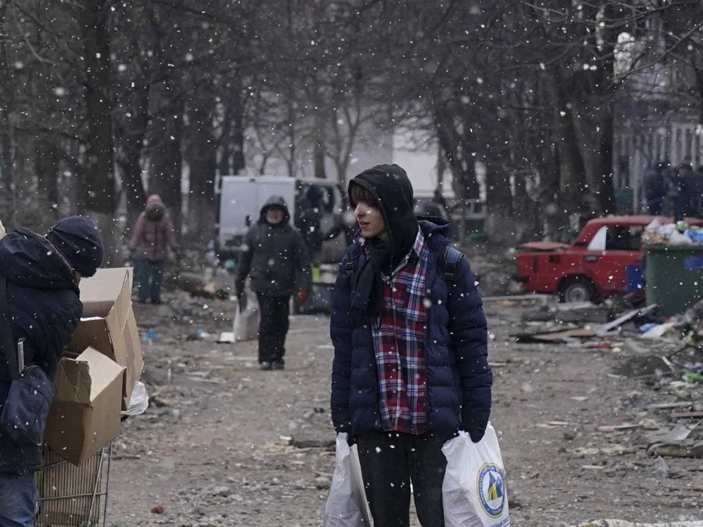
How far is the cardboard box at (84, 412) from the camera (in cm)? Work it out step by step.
Edge pixels: (96, 349), (76, 464)
True size: about 40.3 cm
Size in pixels = sqrt((96 - 76)^2 + (464 - 349)^2) = 117 px
Focal length: about 3900 px
Depth = focal length * true size / size in pixels = 3900 * 40.3 / 117 = 1343.3 cm
